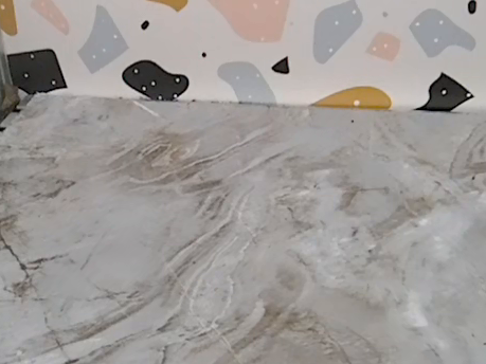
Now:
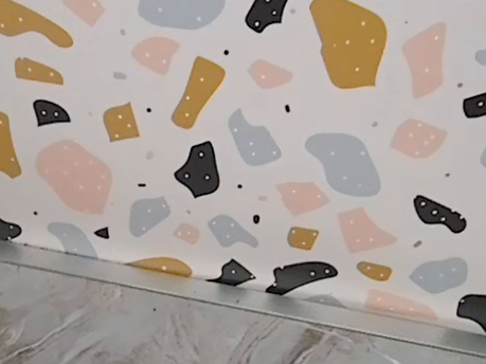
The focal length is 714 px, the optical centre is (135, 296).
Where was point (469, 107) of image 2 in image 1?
out of view
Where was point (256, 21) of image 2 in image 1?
out of view
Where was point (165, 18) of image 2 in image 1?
out of view
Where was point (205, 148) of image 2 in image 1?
out of view
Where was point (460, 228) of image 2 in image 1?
out of view
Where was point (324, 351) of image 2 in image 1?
out of view
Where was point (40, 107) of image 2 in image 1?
out of view
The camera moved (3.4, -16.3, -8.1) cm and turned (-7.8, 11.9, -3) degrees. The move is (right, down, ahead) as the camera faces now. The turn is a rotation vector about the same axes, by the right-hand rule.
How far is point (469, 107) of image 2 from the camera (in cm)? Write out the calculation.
Same point in image 1: out of view, so can't triangulate
Depth by eye: about 44.0 cm
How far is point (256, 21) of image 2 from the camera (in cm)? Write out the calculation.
Same point in image 1: out of view, so can't triangulate
Depth by eye: about 42.6 cm
